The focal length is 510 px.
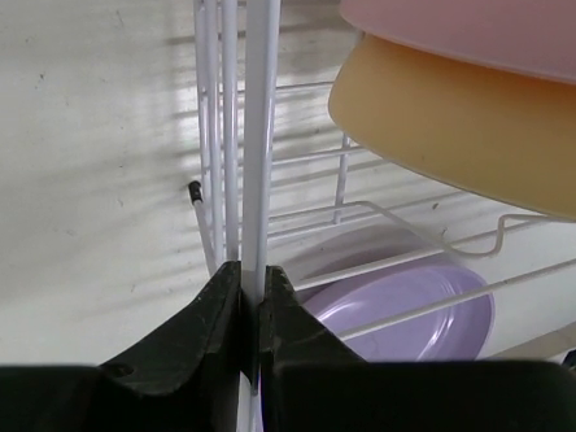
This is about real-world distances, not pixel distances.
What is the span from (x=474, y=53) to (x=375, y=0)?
0.033 meters

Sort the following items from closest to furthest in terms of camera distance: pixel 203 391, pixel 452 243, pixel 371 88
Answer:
pixel 203 391 → pixel 371 88 → pixel 452 243

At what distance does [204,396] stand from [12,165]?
15.8 centimetres

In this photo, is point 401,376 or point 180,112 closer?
point 401,376

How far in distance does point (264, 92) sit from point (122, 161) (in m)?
0.132

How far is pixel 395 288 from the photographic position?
0.320 meters

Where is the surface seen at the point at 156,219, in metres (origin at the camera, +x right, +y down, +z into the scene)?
(-0.060, 0.002, 0.229)

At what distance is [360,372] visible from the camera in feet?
0.111

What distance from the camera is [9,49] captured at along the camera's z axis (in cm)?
16.6

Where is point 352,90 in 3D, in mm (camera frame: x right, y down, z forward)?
(16, -31, 125)

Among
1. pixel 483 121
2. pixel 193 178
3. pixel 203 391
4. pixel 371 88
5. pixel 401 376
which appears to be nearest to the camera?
pixel 401 376

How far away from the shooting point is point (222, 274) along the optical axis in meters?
0.130

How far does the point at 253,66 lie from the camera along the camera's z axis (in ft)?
0.289

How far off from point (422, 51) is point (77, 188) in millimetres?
151

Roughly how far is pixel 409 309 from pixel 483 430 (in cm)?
32.4

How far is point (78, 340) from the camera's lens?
0.248 meters

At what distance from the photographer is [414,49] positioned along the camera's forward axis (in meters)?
0.111

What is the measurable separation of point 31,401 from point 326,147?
22.3 centimetres

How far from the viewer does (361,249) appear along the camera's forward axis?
0.301 metres

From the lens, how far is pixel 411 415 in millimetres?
32

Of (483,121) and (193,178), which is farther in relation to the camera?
(193,178)

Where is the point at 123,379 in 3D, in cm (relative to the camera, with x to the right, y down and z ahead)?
(-2.2, 2.2, 6.7)

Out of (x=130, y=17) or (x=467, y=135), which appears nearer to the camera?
(x=467, y=135)
